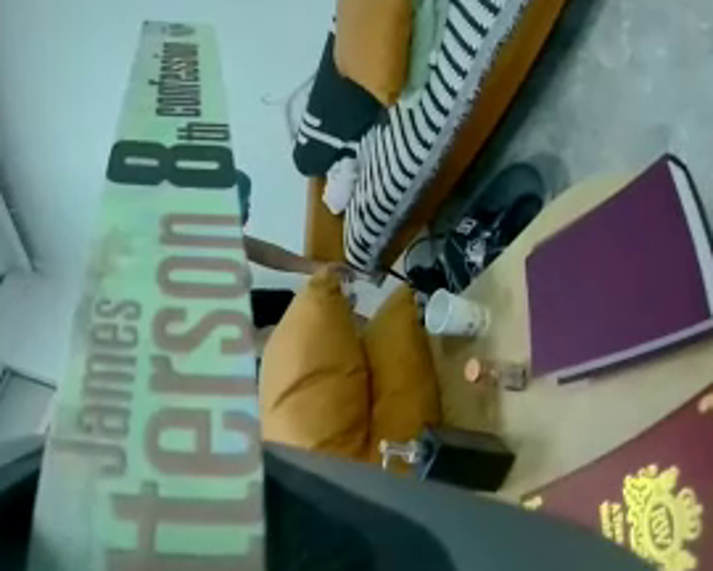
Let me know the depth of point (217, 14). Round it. 150 cm
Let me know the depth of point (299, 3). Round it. 151 cm
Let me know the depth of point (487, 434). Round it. 63 cm
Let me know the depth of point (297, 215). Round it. 255 cm
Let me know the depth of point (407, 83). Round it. 129 cm
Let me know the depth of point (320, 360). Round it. 72 cm
